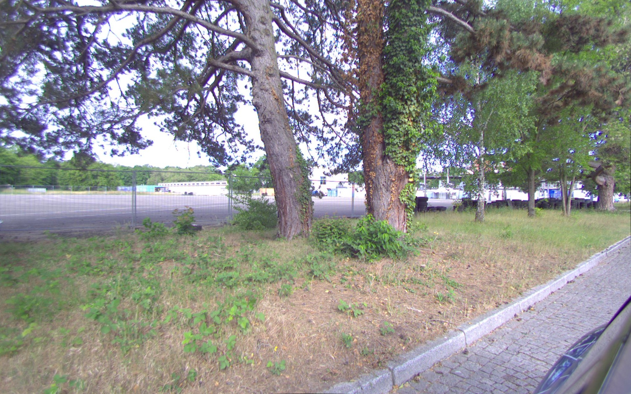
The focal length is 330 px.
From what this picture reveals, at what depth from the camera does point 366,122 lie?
6.32 m

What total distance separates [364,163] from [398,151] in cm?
76

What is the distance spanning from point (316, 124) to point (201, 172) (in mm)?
4734

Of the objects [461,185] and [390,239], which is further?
[461,185]

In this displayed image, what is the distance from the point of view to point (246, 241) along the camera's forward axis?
7.45 metres

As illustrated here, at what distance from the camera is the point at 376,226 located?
19.2ft

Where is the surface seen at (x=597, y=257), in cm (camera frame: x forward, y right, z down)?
(764, 670, 146)

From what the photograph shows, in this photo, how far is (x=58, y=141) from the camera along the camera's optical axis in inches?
376

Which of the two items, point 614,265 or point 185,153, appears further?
point 185,153

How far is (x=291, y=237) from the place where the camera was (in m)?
6.97

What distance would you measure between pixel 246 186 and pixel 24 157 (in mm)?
6863

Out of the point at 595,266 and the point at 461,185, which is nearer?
the point at 595,266

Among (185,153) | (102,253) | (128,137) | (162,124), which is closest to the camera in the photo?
(102,253)

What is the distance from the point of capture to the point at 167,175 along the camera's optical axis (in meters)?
11.7

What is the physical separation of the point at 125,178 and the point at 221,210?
10852 mm

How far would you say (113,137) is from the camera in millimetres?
11134

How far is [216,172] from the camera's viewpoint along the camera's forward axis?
505 inches

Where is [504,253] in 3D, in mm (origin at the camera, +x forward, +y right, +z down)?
(6904, 4091, 1223)

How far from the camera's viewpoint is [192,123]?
12.8 metres

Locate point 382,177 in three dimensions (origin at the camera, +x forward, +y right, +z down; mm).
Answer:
(6091, 1332, -292)

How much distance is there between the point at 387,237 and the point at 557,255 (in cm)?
447

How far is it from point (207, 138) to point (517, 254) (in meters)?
12.0

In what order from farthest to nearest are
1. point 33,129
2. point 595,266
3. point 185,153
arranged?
point 185,153 → point 33,129 → point 595,266
